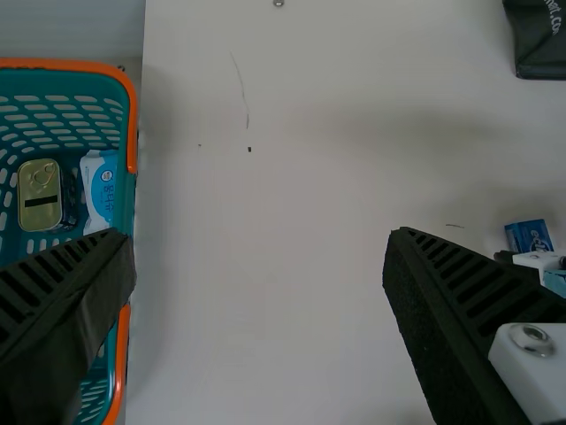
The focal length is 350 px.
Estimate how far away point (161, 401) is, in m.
0.343
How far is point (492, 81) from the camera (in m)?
0.455
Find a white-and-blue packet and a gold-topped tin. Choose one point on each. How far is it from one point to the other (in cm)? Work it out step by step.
White-and-blue packet: at (100, 186), depth ≈ 47.3 cm
Gold-topped tin: at (40, 190), depth ≈ 46.9 cm
Offset in the image plane ≈ 8.2 cm
Depth offset = 47.3 − 46.9 = 0.4 cm
Straight-line distance = √(offset in the image plane² + depth offset²) = √(8.2² + 0.4²) = 8.2 cm
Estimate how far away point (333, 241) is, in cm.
39.2
